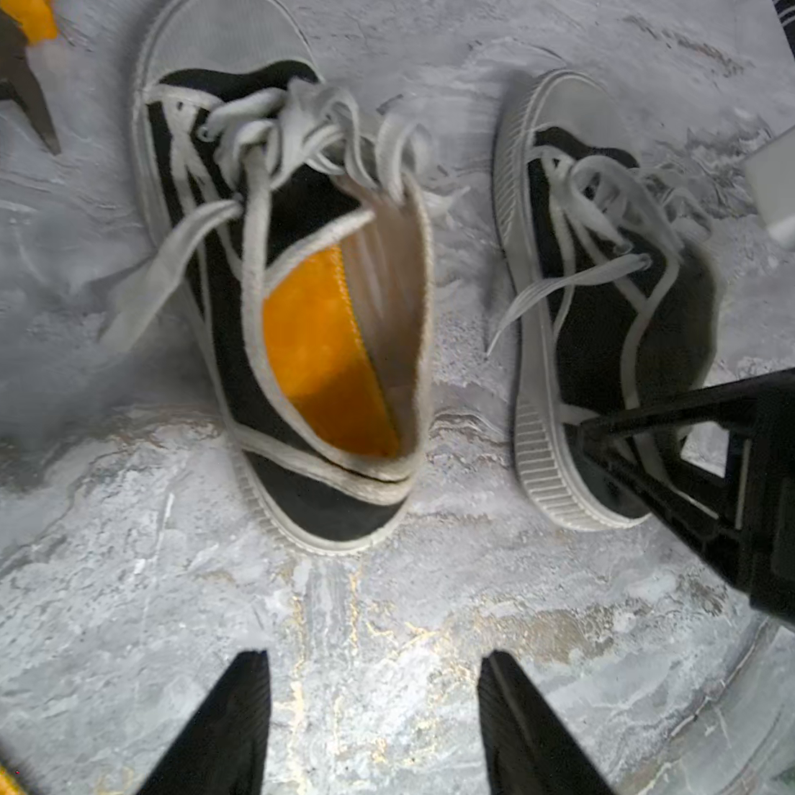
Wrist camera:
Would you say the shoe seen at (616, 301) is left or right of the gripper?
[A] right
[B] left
A
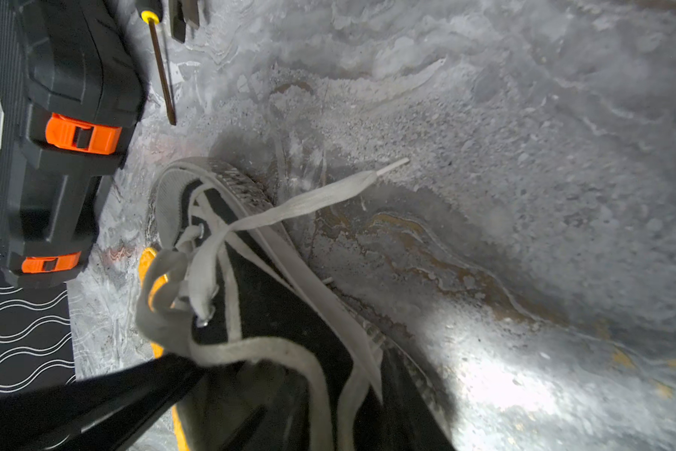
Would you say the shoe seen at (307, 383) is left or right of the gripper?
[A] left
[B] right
A
